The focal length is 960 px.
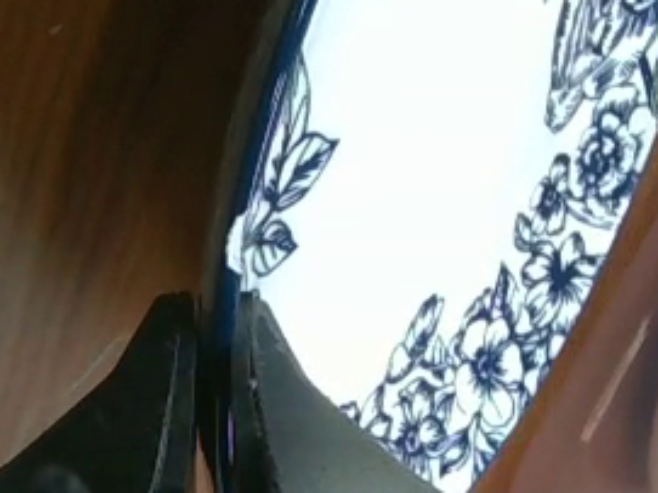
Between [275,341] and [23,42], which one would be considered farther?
[23,42]

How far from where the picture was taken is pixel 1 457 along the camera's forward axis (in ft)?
0.695

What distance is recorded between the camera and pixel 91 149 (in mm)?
191

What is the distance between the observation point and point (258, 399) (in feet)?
0.323

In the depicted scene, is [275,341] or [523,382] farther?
[523,382]

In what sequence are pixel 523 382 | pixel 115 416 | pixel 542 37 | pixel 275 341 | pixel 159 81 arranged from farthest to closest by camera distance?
pixel 523 382 → pixel 542 37 → pixel 159 81 → pixel 275 341 → pixel 115 416

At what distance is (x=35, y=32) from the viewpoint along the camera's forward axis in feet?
0.564

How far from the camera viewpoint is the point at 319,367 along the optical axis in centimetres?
19.2

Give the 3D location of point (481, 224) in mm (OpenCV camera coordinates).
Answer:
(38, -6, 249)

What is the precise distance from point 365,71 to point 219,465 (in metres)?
0.075

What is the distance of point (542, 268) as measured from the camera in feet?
0.893

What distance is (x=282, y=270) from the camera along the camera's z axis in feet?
0.524

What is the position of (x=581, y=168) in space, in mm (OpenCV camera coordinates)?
(68, -22, 269)

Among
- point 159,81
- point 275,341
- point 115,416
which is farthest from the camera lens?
point 159,81

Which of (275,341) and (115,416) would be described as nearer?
(115,416)

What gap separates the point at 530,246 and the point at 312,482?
0.654 feet

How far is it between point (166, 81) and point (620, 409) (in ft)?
0.842

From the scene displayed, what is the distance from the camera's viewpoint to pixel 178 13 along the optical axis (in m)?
0.190

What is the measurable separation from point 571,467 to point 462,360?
14.7 cm

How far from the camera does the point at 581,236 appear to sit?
276mm

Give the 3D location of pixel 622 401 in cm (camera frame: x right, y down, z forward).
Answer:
(11.1, 5.9, 38.3)

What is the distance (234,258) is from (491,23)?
0.109 meters
